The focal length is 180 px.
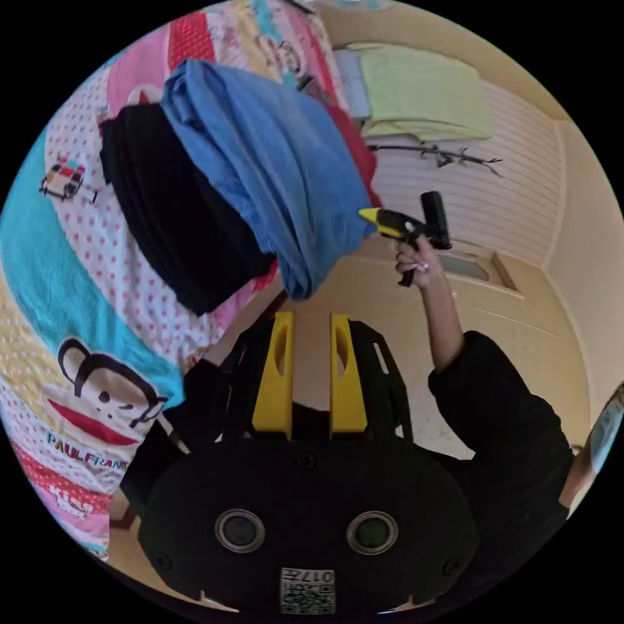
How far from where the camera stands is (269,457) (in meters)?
0.046

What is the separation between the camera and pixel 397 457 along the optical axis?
4.5cm

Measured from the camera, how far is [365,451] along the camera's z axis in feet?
0.156

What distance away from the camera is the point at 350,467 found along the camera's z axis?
0.043m

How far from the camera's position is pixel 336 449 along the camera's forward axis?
49mm
